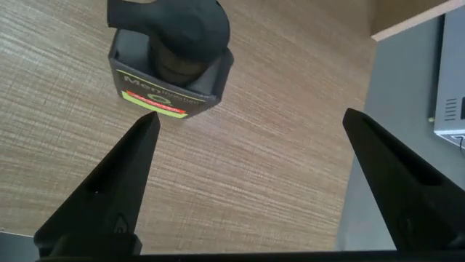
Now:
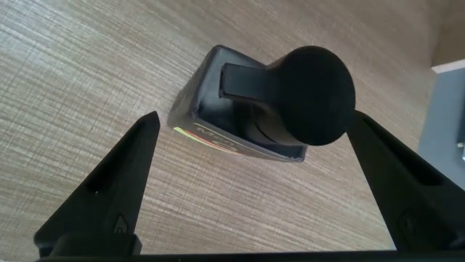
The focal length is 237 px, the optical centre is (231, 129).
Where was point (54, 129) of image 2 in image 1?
[7, 104]
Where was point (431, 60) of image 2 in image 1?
[370, 30]
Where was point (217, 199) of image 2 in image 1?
[173, 162]
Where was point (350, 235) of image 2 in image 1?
[305, 190]
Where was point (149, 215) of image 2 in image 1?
hidden
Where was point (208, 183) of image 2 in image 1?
[163, 147]
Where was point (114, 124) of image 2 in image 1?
[67, 97]
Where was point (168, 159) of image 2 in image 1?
[121, 127]
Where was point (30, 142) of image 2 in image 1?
out of view
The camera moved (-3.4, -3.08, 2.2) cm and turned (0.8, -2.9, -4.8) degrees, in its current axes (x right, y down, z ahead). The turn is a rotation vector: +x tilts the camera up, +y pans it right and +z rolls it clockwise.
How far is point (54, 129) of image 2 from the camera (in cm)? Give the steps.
In image 1: (7, 104)
Lens distortion: small
Corrected for the turn = (7, 104) rotated by (-0.8, 2.9, 4.8) degrees = (32, 91)
Parallax in y = 91 - 129 = -38 px
Pixels from centre = 91 - 129 = -38 px
Depth = (focal length * move down - pixels from centre * move ahead) / parallax = (237 * (-3.08) - (-38) * 2.2) / (-38) = (-729.96 - (-83.6)) / (-38) = -646.36 / (-38) = 17.0 cm
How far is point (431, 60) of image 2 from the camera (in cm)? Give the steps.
In image 1: (370, 30)
Lens distortion: small
Corrected for the turn = (370, 30) rotated by (-0.8, 2.9, 4.8) degrees = (394, 43)
Parallax in x = 394 - 431 = -37 px
Pixels from centre = 394 - 231 = 163 px
Depth = (focal length * move right - pixels from centre * move ahead) / parallax = (237 * (-3.4) - 163 * 2.2) / (-37) = (-805.8 - 358.6) / (-37) = -1164.4 / (-37) = 31.5 cm
